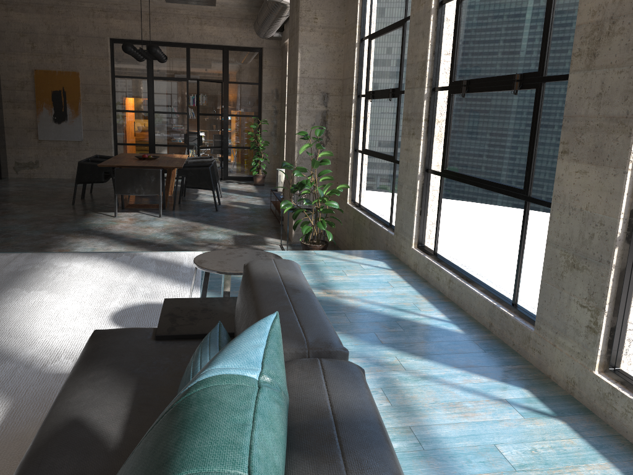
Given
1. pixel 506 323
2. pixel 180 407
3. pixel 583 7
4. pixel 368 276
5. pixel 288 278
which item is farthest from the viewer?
pixel 368 276

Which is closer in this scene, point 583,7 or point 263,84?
point 583,7

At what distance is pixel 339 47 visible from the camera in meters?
6.81

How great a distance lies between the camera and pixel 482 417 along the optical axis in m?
2.30

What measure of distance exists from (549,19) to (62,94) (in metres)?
11.7

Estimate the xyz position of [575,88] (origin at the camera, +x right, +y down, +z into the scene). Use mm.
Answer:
(1176, -679, 2492)

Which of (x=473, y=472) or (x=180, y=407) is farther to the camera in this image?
(x=473, y=472)

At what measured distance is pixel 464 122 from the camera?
3.74m

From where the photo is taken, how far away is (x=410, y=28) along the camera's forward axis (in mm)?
4552

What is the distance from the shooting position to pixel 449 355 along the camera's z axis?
9.49 feet

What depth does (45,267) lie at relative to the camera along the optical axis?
13.5 ft

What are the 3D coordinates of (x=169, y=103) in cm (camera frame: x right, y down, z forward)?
(-343, -312, 1277)

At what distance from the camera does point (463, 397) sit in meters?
2.45

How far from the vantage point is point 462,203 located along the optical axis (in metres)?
3.77

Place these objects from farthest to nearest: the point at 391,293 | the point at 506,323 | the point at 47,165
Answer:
1. the point at 47,165
2. the point at 391,293
3. the point at 506,323

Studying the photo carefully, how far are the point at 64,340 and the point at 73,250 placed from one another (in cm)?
387

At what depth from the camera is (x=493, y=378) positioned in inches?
104

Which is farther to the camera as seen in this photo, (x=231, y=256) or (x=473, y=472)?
(x=231, y=256)

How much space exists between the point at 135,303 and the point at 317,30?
4.55m

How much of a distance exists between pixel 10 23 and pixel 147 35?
2791 mm

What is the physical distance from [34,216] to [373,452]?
8483 millimetres

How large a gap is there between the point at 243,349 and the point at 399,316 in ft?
8.45

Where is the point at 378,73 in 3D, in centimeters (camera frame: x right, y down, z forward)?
(64, -170, 567)
